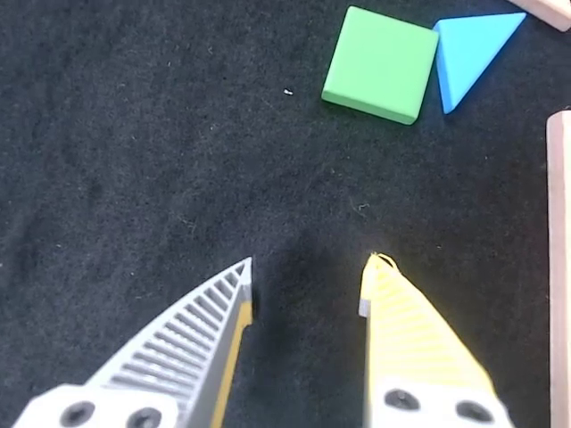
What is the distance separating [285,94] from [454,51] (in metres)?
0.062

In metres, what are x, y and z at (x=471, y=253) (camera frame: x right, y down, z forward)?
(0.066, 0.014, 0.144)

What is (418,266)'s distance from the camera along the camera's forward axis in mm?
143

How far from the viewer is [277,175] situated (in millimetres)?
147

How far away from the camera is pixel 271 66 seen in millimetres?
152

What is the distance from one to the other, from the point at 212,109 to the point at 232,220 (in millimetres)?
42

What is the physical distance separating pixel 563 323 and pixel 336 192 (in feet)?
0.291

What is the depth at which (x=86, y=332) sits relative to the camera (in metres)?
0.140

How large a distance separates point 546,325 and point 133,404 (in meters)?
0.137

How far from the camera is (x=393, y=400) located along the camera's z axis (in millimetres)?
78

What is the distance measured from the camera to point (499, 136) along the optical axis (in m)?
0.149

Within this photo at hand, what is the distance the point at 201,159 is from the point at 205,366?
0.267 ft

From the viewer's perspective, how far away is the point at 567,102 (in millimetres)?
151

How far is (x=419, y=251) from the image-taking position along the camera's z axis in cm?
14.4

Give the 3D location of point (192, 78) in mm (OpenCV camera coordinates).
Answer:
(-35, -51, 151)

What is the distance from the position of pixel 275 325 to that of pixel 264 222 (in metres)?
0.036

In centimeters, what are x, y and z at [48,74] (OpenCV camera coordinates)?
(-8.9, -5.3, 15.2)

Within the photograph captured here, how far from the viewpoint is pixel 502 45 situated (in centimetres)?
15.2
